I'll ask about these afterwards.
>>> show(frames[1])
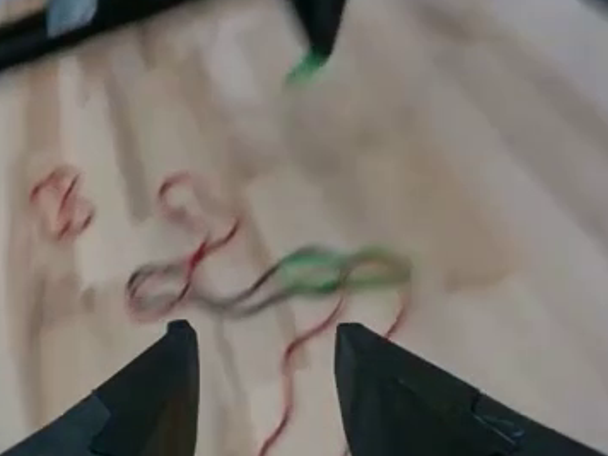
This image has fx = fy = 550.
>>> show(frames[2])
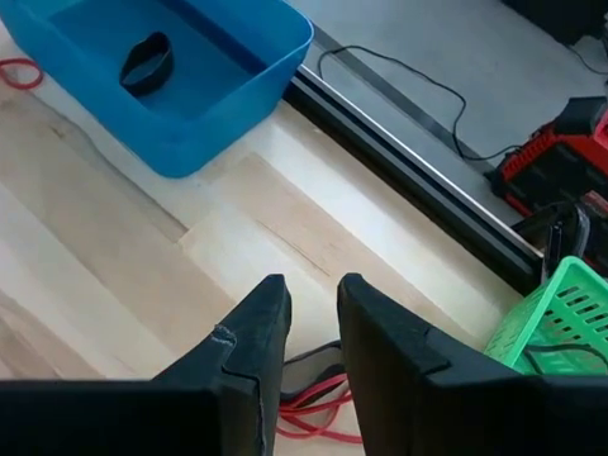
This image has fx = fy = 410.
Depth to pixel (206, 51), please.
About 0.308 m

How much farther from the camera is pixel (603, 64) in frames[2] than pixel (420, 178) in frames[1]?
1.716 m

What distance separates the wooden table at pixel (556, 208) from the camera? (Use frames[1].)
About 0.365 m

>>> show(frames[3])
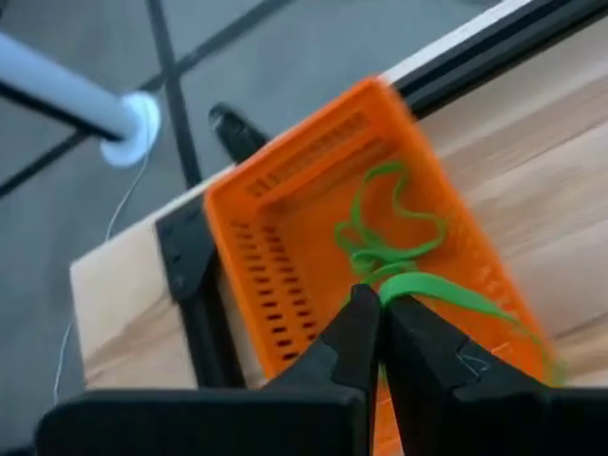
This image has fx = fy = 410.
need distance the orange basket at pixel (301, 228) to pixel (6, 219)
About 2.076 m

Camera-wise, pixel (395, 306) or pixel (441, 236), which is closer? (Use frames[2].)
Pixel (395, 306)

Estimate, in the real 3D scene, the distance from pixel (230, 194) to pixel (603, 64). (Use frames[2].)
About 2.520 m

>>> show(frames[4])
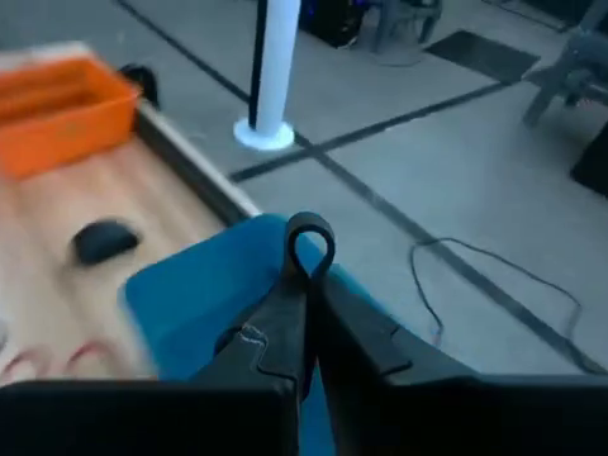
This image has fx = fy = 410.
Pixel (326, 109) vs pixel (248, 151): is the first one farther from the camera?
Yes

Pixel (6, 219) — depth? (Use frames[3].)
About 1.889 m

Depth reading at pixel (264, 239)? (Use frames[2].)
About 0.257 m

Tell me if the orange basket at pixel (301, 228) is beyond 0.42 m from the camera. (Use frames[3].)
No

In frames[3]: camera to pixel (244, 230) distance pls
About 0.233 m

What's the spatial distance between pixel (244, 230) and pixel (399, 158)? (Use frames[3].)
About 0.096 m

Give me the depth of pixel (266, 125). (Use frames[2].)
About 0.296 m

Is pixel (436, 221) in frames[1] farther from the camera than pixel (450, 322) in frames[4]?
No

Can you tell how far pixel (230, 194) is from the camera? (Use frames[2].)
About 0.264 m

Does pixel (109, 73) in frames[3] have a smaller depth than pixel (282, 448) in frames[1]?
No

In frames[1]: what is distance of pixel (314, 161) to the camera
About 0.416 m

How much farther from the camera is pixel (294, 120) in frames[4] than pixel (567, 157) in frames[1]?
1.769 m

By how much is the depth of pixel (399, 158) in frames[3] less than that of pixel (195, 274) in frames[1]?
0.135 m

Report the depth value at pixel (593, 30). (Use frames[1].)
About 0.463 m

